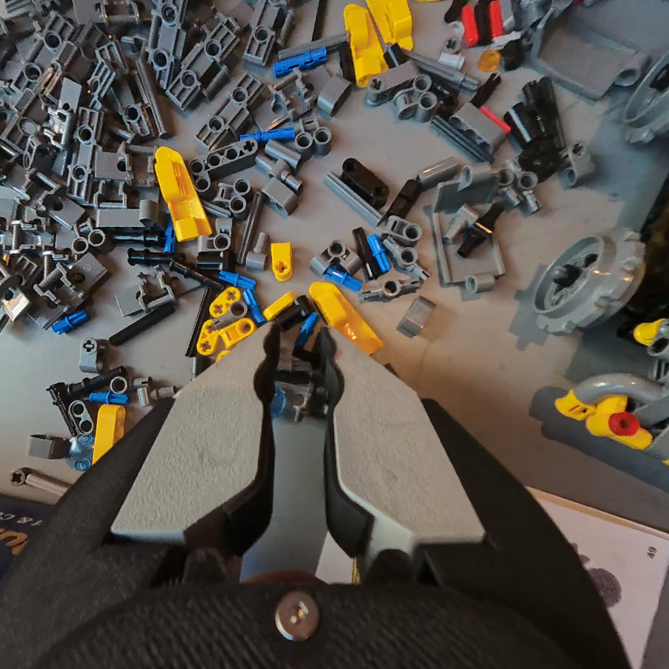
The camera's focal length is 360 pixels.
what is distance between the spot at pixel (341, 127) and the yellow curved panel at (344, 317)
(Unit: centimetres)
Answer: Roughly 8.6 centimeters in a straight line.
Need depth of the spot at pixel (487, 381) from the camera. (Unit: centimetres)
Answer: It's 15.5 centimeters away.
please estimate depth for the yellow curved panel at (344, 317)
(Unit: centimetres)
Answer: The depth is 15.0 centimeters.
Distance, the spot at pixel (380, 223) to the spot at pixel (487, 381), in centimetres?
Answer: Somewhere around 8.0 centimeters.
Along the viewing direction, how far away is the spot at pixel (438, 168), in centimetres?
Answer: That's 16.0 centimeters.
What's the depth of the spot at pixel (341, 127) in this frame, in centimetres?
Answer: That's 16.9 centimeters.
